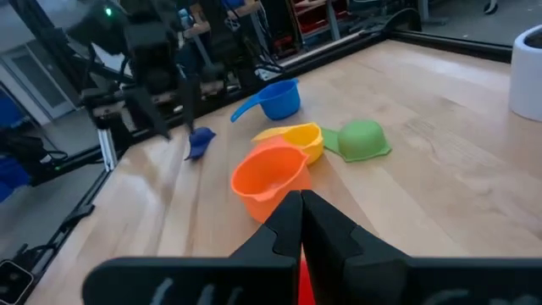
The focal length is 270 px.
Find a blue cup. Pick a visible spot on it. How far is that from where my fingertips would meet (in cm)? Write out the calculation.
Where the fingertips would meet: at (298, 201), depth ≈ 10.9 cm
Blue cup: at (277, 97), depth ≈ 48.9 cm
Ahead = object depth - fingertip depth = 48.9 - 10.9 = 38.0 cm
Right of the fingertips ≈ -0.1 cm
Down from the fingertips ≈ -12.0 cm
Straight-line distance = sqrt(ahead^2 + right^2 + down^2) = sqrt(38.0^2 + (-0.1)^2 + (-12.0)^2) = 39.8 cm
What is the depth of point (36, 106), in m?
4.396
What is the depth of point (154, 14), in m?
0.351
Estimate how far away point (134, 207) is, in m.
0.436
